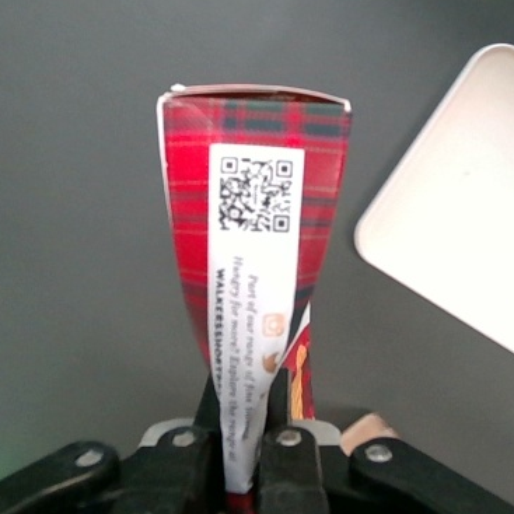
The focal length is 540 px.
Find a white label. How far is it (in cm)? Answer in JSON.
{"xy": [255, 179], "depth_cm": 11.6}
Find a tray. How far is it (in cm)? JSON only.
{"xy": [513, 212], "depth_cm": 59.0}
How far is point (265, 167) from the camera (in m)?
0.116
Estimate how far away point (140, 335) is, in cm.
60.6
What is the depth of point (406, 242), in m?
0.593
